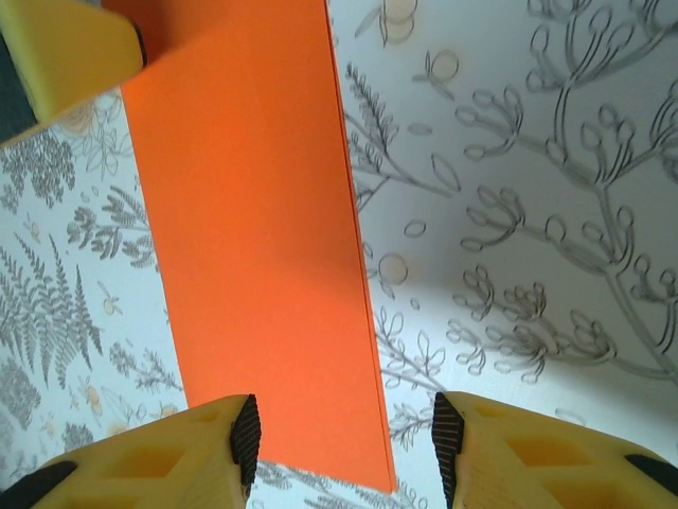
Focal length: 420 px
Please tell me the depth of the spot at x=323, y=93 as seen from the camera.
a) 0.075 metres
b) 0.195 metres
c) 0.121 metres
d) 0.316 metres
c
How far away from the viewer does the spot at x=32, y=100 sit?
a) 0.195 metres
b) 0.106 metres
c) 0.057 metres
b
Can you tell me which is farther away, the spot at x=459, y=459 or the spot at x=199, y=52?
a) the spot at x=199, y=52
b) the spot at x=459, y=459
a
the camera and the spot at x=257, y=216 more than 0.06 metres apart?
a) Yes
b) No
a
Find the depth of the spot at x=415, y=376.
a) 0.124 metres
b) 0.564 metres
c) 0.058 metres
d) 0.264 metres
a
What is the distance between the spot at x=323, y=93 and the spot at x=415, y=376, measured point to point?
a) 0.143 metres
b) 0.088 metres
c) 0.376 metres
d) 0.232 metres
b
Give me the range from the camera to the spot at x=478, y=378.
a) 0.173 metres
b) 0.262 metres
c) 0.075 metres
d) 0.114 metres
d
